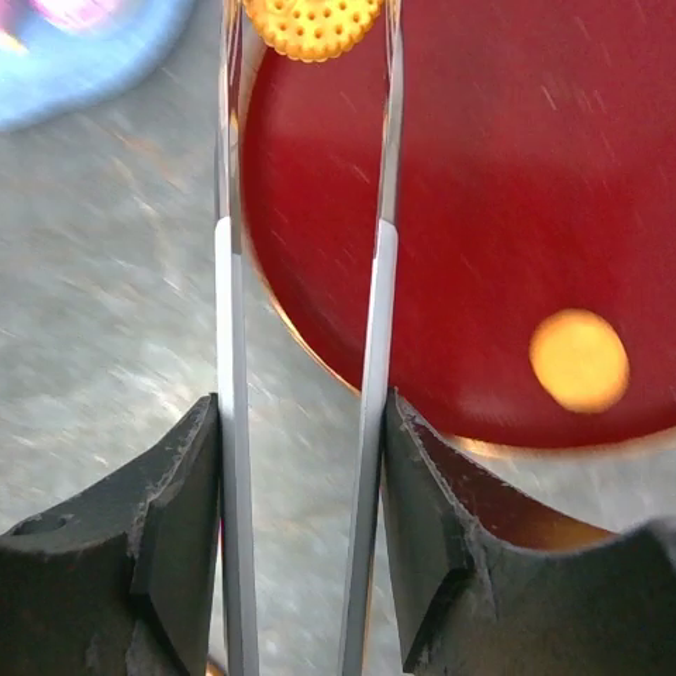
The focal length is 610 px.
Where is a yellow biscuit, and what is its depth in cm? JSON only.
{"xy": [576, 351], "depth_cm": 29.0}
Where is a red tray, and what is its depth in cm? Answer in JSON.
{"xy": [659, 141], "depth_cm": 29.3}
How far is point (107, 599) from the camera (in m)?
0.057
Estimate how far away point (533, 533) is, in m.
0.070
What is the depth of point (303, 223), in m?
0.323
